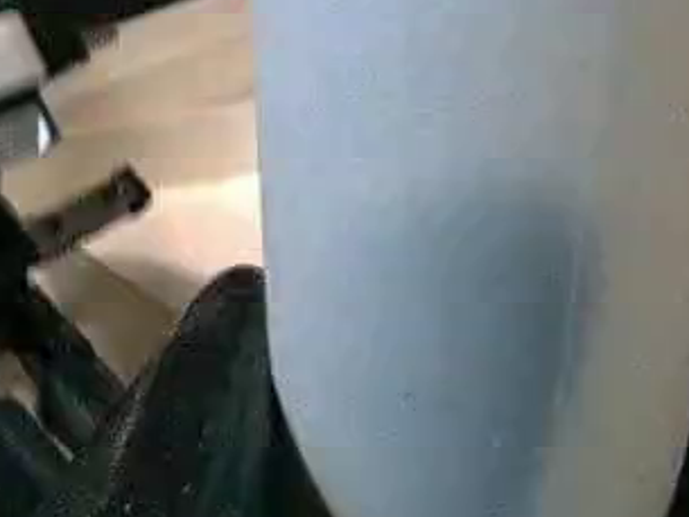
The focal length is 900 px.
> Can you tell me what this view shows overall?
A large, smooth, pale bluish-grey surface with a rounded lower end fills most of the view, with a soft shadow falling across it. To its left there are dark, blurry shapes, including a rounded dark form near the bottom, against a light tan background. The picture is quite blurry, so fine details are hard to make out.
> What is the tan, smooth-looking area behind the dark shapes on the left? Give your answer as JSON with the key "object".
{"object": "light tan surface, possibly a floor"}
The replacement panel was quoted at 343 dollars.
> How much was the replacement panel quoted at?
The replacement panel was quoted at 343 dollars.
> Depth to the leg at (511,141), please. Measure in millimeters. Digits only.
57
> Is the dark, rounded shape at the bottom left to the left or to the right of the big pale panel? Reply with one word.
Left
